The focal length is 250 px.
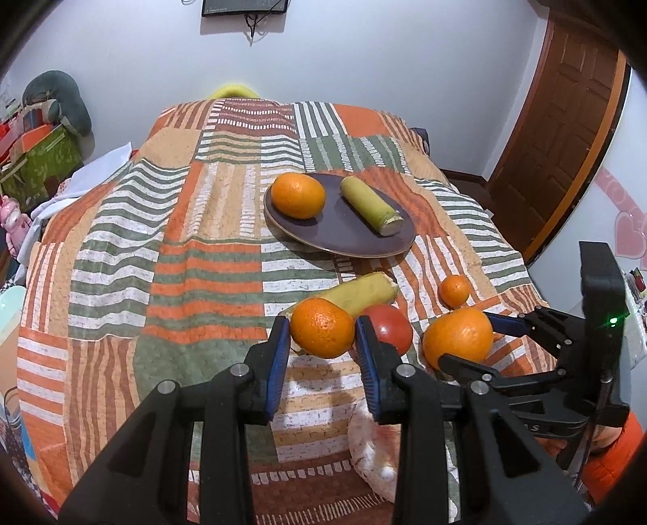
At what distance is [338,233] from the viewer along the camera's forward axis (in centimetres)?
28.9

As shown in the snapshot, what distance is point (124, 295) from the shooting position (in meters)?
0.177

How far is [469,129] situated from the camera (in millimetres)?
1485

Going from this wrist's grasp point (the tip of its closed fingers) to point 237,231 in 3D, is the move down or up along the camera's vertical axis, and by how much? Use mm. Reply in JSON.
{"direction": "up", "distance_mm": 67}

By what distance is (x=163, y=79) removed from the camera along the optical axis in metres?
0.800

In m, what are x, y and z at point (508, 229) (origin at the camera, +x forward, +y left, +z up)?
(1.533, -1.423, 0.239)

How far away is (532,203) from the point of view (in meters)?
1.429

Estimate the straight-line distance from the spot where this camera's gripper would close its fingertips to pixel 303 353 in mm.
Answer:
76

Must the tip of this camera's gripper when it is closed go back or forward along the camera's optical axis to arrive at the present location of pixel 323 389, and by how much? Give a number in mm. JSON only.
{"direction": "forward", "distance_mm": 43}

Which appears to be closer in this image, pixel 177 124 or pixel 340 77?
pixel 177 124

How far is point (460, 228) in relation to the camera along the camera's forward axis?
1.155 ft

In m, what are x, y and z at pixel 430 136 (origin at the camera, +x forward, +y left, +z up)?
(1.501, -0.760, 0.887)

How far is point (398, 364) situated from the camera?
83 millimetres

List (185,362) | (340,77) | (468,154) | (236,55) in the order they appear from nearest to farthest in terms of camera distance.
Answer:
(185,362) < (236,55) < (340,77) < (468,154)

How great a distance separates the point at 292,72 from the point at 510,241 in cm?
179.4

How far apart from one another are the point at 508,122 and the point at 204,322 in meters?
2.410

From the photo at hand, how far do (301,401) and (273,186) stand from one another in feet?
0.716

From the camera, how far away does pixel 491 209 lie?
166.3 centimetres

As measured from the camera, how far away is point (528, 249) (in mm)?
1006

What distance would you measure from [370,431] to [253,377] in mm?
112

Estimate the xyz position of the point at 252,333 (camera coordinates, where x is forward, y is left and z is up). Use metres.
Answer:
(0.193, 0.059, -0.061)

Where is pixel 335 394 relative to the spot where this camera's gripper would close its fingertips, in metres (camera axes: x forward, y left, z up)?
(0.042, -0.009, -0.069)

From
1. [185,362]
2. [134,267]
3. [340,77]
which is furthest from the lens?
[340,77]

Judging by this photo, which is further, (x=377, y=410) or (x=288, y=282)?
(x=288, y=282)

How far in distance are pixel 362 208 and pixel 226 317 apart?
0.208m

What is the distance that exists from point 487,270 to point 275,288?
0.969 feet

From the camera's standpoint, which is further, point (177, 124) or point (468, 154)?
point (468, 154)
